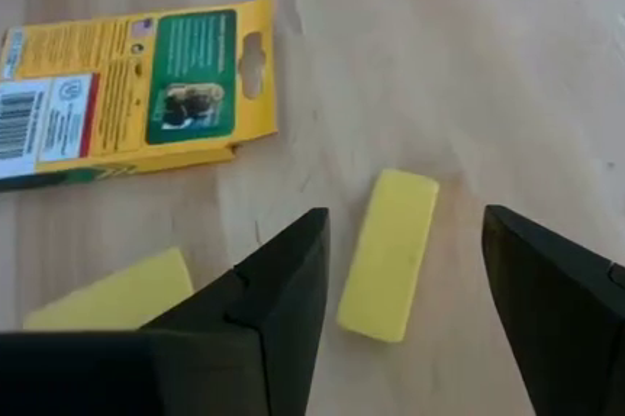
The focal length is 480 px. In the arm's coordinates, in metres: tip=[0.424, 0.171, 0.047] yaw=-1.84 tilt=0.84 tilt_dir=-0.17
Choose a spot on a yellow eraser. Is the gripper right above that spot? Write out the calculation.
Yellow eraser: at (374, 312)
Spot straight below the gripper: (420, 280)
Gap right in the picture ≈ -0.015 m
Gap up in the picture ≈ -0.010 m
Picture right, in the arm's axes = (cos(yaw), sin(yaw)) = (cos(-1.84), sin(-1.84)) = (-0.266, -0.964)
Picture up, in the arm's axes = (-sin(yaw), cos(yaw)) = (0.964, -0.266)
Move = gap right × picture right + gap up × picture up = -0.015 × (-0.266, -0.964) + (-0.010) × (0.964, -0.266) = (-0.006, 0.017) m
Target = tip + move = (0.424, 0.171) + (-0.006, 0.017) = (0.418, 0.188) m
Distance to move = √((-0.006)² + 0.017²) = 0.018 m
Lined up (within 0.02 m)? 0.018 < 0.02, so yes
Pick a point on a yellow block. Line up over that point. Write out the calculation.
Yellow block: at (116, 305)
Spot straight below the gripper: (420, 280)
Gap right in the picture ≈ -0.095 m
Gap up in the picture ≈ -0.010 m
Picture right, in the arm's axes = (cos(yaw), sin(yaw)) = (cos(-1.84), sin(-1.84)) = (-0.266, -0.964)
Picture up, in the arm's axes = (-sin(yaw), cos(yaw)) = (0.964, -0.266)
Move = gap right × picture right + gap up × picture up = -0.095 × (-0.266, -0.964) + (-0.010) × (0.964, -0.266) = (0.016, 0.094) m
Target = tip + move = (0.424, 0.171) + (0.016, 0.094) = (0.440, 0.265) m
Distance to move = √(0.016² + 0.094²) = 0.095 m
Lined up to begin with (within 0.02 m)? 0.095 ≥ 0.02, so no
